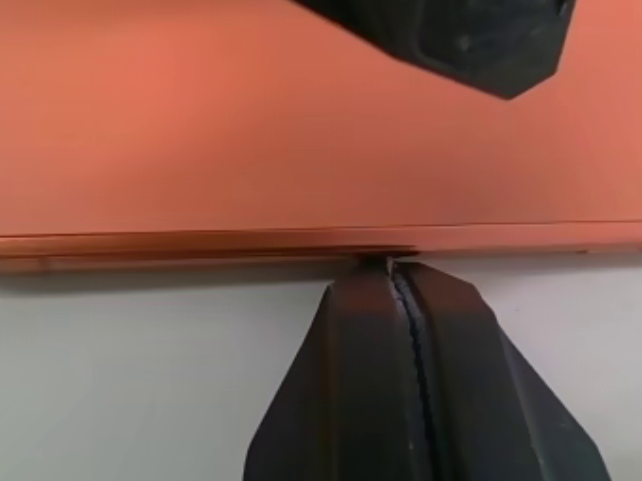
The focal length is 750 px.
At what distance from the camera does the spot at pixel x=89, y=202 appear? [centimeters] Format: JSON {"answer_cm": 8}
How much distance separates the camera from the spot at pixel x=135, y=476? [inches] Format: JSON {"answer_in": 4}
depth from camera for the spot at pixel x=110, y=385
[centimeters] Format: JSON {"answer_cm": 9}
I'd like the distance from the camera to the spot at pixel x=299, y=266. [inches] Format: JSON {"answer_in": 4}
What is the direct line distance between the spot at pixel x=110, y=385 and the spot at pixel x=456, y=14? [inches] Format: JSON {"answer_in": 2}
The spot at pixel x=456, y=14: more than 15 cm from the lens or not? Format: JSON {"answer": false}
